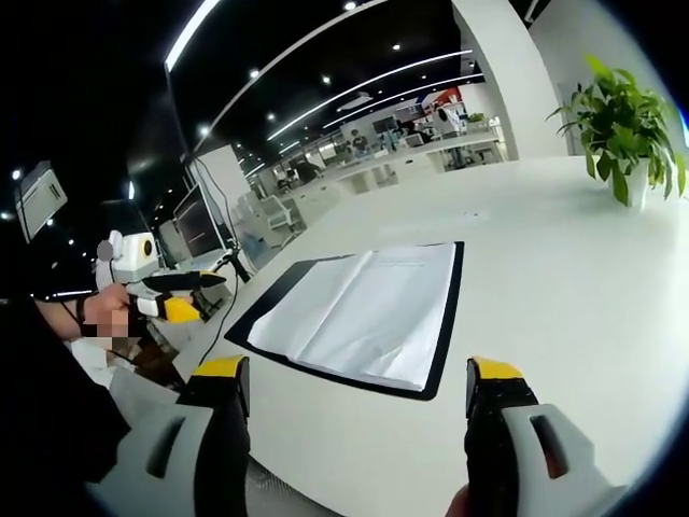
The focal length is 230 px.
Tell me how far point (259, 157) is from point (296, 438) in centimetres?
542.5

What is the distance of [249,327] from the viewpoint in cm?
46.2

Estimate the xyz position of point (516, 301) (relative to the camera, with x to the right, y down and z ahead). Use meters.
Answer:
(0.216, 0.049, 0.242)

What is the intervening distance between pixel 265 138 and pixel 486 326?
18.507ft

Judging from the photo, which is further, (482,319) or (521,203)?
(521,203)

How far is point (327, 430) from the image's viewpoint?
20.2 centimetres

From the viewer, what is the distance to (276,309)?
47.8 centimetres

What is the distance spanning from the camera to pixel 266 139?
4488 millimetres

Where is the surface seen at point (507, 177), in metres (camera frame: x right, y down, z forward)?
(0.549, -0.307, 0.629)

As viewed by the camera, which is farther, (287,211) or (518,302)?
(287,211)

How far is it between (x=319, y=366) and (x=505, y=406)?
24.8 cm

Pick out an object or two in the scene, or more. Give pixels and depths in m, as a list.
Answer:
- folder (270,295): 0.564 m

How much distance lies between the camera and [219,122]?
3138 mm

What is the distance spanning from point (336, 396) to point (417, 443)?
0.116 meters

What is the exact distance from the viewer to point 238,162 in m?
4.230

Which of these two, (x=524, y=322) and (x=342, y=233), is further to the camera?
(x=342, y=233)

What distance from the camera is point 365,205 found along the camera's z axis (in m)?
0.968

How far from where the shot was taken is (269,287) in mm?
615
